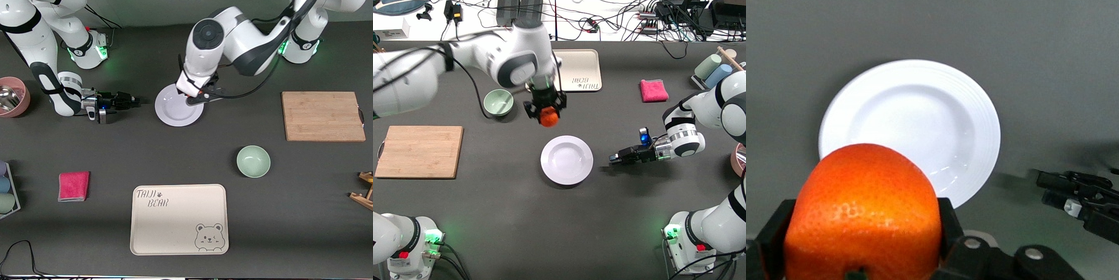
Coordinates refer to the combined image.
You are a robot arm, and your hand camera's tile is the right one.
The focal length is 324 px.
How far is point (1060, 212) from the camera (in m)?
0.479
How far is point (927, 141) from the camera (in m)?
0.411
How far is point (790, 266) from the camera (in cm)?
11.6
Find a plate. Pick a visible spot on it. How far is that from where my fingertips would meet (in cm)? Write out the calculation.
Where the fingertips would meet: at (867, 226), depth: about 16.4 cm
Plate: at (909, 126), depth: about 40.2 cm
Forward = object depth - fingertip depth = 40.2 - 16.4 = 23.8 cm
Right of the fingertips: about 3.8 cm
Down from the fingertips: about -3.5 cm
Distance = sqrt(forward^2 + right^2 + down^2) = sqrt(23.8^2 + 3.8^2 + (-3.5)^2) = 24.4 cm
